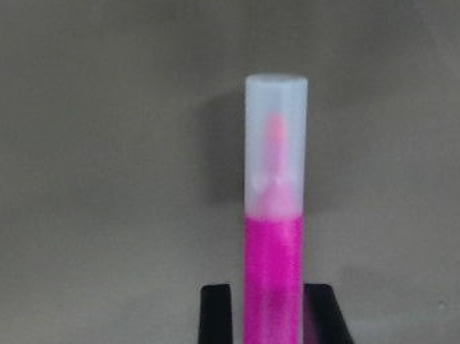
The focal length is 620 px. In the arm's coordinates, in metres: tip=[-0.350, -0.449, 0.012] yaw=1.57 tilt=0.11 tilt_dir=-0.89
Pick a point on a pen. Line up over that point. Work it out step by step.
Pen: pixel (275, 232)
Spot straight below the gripper: (266, 313)
Gap right in the image ≈ 0.002 m
Gap up in the image ≈ 0.023 m
Image right, in the arm's axes = (cos(yaw), sin(yaw)) = (cos(1.57), sin(1.57)) = (0.001, 1.000)
Image up, in the arm's axes = (-sin(yaw), cos(yaw)) = (-1.000, 0.001)
Move = gap right × image right + gap up × image up = 0.002 × (0.001, 1.000) + 0.023 × (-1.000, 0.001) = (-0.023, 0.002) m
New position = tip + move = (-0.350, -0.449) + (-0.023, 0.002) = (-0.373, -0.447) m
Length of the move = √((-0.023)² + 0.002²) = 0.023 m
Lined up already (within 0.02 m)? 0.023 ≥ 0.02, so no
